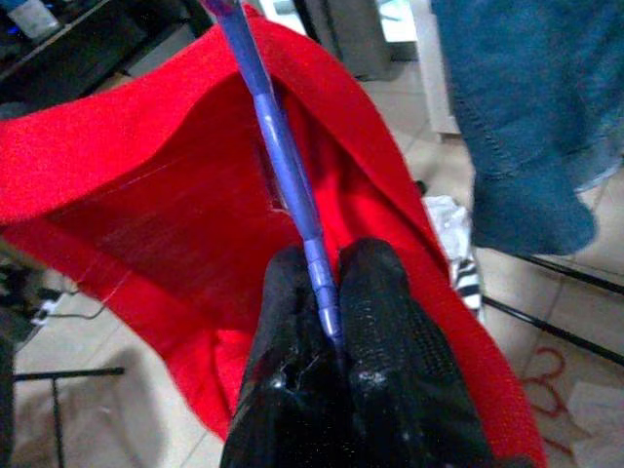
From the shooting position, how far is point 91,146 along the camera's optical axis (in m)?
0.108

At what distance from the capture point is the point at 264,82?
0.073m

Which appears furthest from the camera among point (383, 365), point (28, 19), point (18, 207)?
point (28, 19)

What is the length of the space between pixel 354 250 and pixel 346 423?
3.4cm

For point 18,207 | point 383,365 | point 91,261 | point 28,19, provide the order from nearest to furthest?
1. point 383,365
2. point 18,207
3. point 91,261
4. point 28,19

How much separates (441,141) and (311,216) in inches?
44.22

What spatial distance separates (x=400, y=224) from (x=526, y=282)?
0.860 metres

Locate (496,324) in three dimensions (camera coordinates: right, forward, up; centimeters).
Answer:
(38.3, 82.6, -20.0)

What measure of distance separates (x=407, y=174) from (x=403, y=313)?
7.4 centimetres

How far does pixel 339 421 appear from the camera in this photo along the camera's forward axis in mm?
61

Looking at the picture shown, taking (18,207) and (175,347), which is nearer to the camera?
(18,207)

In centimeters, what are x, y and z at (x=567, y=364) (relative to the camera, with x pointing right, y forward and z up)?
(47.8, 74.0, -25.5)

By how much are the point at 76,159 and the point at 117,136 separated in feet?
0.041

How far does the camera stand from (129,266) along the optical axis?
16.4 cm

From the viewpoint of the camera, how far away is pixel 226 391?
18.9 cm

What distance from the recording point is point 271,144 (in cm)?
7.6

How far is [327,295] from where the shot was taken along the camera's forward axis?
7.3 centimetres

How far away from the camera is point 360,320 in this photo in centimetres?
6.5

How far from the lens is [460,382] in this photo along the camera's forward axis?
0.062 metres

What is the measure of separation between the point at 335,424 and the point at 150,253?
12.9 cm

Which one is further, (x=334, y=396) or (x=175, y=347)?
(x=175, y=347)

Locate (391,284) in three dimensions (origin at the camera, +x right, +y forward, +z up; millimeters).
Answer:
(14, 71, -10)
